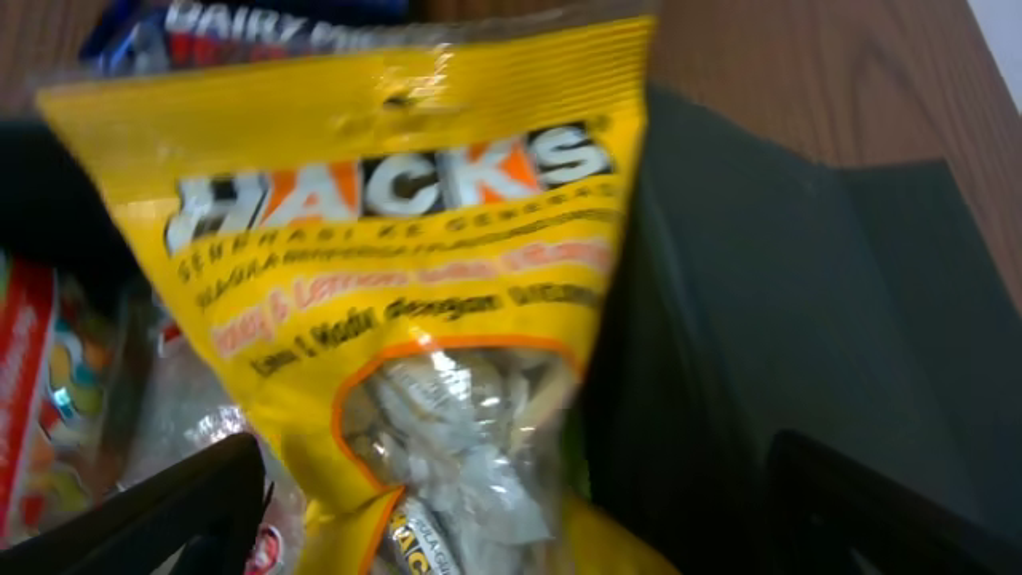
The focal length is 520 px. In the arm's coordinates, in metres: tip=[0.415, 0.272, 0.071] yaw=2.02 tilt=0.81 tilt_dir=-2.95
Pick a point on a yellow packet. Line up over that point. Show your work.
Yellow packet: at (401, 210)
Where the gripper would land: (444, 474)
Error right in the picture: about -0.023 m
Error up in the picture: about 0.049 m
Picture right, in the arm's axes = (cos(yaw), sin(yaw)) = (cos(2.02), sin(2.02)) = (-0.434, 0.901)
Picture up, in the arm's axes = (-sin(yaw), cos(yaw)) = (-0.901, -0.434)
Move = error right * picture right + error up * picture up = -0.023 * (-0.434, 0.901) + 0.049 * (-0.901, -0.434) = (-0.034, -0.042) m
Goal = tip + move = (0.415, 0.272) + (-0.034, -0.042) = (0.381, 0.230) m
Distance to move = sqrt((-0.034)^2 + (-0.042)^2) = 0.054 m
Lined up already (within 0.02 m)? 0.054 >= 0.02, so no
